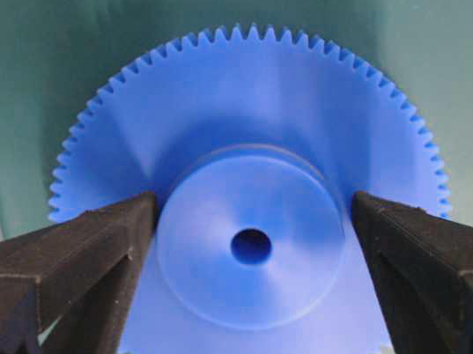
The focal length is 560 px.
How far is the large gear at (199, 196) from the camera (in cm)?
17.4
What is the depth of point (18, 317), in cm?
8.9
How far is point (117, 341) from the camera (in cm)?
13.5
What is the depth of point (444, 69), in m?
0.175
